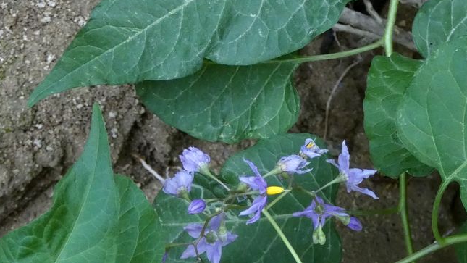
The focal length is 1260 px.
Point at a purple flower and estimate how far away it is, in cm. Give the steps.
Pixel: (261, 192)
Opposite edges: (253, 163), (255, 222)
Apparent span = sqrt((255 - 253)^2 + (222 - 163)^2) = 59 px
Actual span ≈ 1.4 cm
Depth = focal length * actual span / apparent span = 1260 * 1.4 / 59 = 29.9 cm
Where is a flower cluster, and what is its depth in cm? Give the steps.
Pixel: (254, 199)
Opposite edges: (187, 211), (376, 171)
Apparent span = sqrt((376 - 187)^2 + (211 - 171)^2) = 193 px
Actual span ≈ 4.7 cm
Depth = focal length * actual span / apparent span = 1260 * 4.7 / 193 = 30.7 cm
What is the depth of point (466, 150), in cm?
29.2
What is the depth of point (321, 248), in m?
0.336
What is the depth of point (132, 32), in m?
0.315
